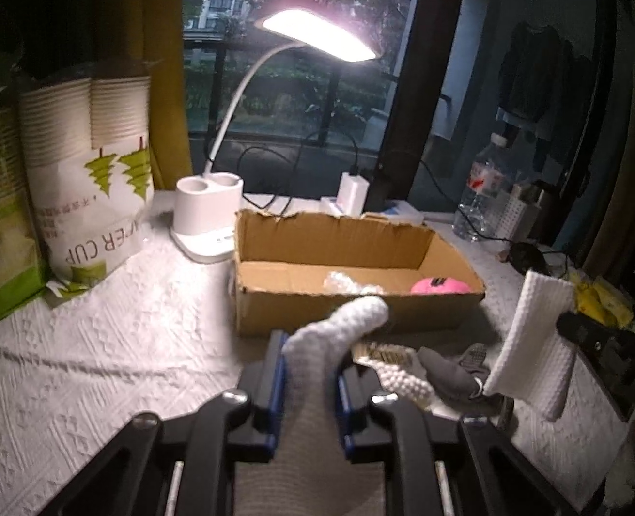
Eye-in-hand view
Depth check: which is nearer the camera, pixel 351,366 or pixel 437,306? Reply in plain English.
pixel 351,366
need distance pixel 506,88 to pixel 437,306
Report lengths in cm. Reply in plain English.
Around 179.3 centimetres, point to point.
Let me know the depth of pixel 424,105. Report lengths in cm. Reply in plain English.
Looks like 52.4 centimetres.
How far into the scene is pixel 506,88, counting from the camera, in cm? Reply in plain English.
It's roughly 129.4 centimetres from the lens.
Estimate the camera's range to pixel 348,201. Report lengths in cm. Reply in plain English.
It's roughly 45.1 centimetres from the lens.
